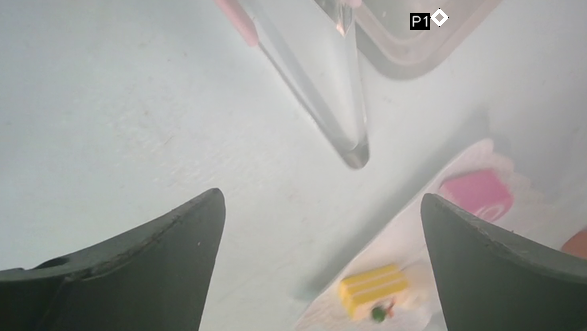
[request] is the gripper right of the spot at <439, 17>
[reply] no
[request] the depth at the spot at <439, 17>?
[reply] Approximately 21 cm.
